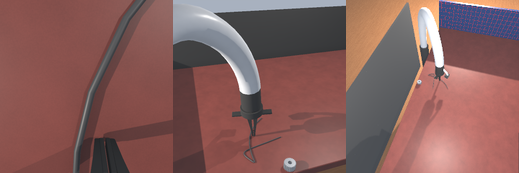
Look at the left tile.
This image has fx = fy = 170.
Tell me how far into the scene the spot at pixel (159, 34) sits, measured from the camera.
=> About 8.4 cm.
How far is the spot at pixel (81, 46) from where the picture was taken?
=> About 8.4 cm.
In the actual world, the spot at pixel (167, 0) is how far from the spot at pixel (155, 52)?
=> About 2.4 cm.
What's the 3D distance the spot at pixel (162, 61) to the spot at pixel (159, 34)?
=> About 1.3 cm.
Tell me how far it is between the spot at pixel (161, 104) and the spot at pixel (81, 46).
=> About 5.3 cm.
